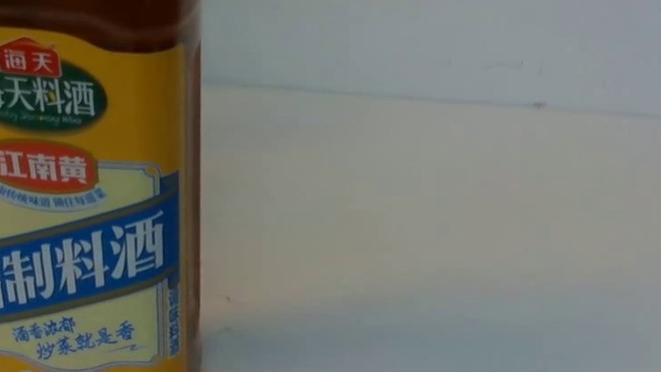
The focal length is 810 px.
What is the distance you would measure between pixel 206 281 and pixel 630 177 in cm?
28.3

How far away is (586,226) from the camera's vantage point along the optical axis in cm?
47.1

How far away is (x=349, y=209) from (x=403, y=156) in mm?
75

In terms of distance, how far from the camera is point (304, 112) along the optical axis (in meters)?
0.57

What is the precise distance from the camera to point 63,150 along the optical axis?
22.1 centimetres

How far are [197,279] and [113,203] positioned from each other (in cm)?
6.3

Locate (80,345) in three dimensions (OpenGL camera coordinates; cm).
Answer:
(-8.2, -5.2, -26.1)

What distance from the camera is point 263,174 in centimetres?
49.1

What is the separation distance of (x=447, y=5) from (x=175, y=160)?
368mm

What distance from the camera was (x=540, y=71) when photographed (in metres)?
0.58

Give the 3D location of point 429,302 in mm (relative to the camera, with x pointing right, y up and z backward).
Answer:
(48, -57, -399)

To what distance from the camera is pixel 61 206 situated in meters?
0.23

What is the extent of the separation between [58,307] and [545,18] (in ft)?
1.35

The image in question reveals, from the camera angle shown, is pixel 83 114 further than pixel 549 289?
No

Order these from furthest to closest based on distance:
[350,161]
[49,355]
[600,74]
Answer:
[600,74] > [350,161] > [49,355]

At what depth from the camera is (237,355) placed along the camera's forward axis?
1.162 feet

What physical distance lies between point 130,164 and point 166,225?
25 mm

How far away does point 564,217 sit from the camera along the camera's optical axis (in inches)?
18.85

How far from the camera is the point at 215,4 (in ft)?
1.84

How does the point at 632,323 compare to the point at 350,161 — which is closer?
the point at 632,323

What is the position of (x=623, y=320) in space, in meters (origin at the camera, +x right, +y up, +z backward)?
(0.141, -0.065, -0.401)

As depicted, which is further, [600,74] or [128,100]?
[600,74]

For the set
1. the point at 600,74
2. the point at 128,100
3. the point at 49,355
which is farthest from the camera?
the point at 600,74
